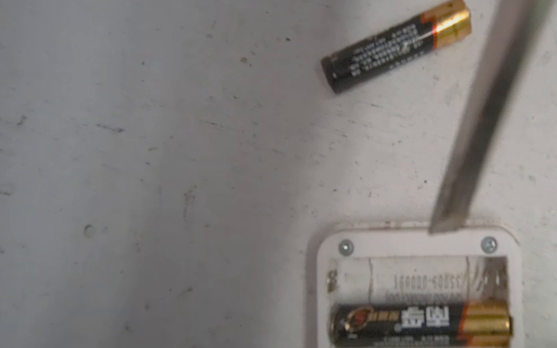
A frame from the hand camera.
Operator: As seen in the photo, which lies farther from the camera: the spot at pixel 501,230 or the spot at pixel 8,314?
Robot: spot at pixel 8,314
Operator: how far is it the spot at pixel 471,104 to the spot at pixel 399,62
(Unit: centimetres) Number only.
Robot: 2
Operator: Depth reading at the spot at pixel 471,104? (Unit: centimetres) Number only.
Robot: 10
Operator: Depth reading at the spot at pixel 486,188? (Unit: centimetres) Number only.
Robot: 10
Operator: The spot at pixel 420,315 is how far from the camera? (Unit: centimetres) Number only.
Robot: 9
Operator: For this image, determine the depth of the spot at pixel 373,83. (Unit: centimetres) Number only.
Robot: 11
